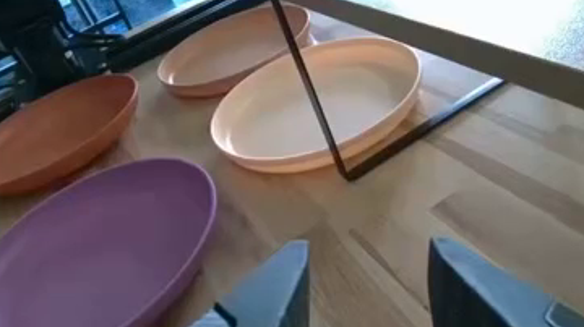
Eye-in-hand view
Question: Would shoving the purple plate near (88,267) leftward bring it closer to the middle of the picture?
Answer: no

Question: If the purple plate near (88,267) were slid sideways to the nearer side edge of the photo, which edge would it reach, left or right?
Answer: left

